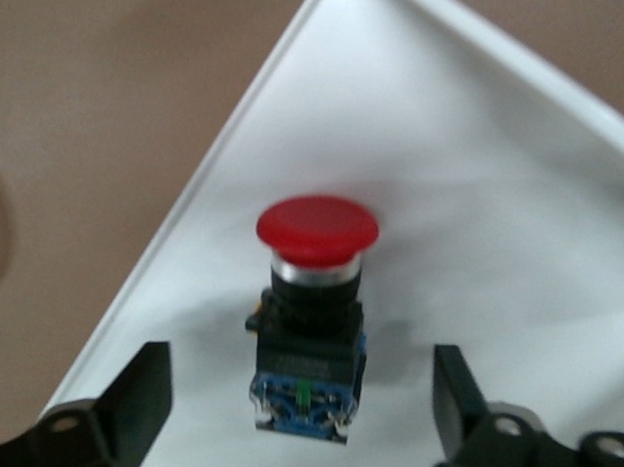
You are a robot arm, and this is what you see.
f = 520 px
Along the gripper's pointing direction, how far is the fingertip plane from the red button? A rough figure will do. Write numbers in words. One centimetre.
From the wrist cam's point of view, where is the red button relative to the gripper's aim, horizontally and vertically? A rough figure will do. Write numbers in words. Right zero centimetres, then up four centimetres.
